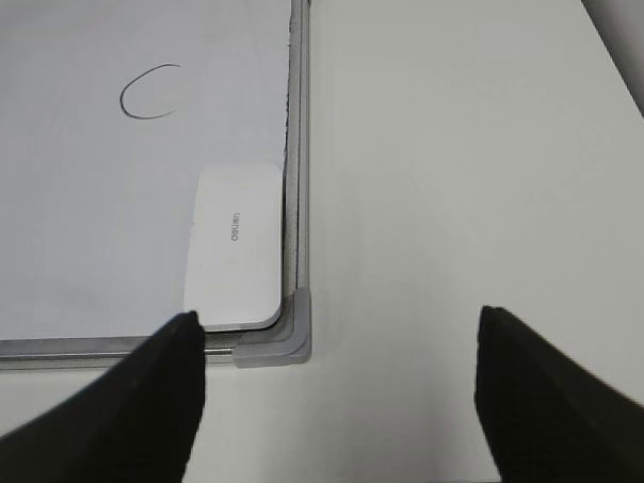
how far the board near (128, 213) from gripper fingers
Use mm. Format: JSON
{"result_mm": 322}

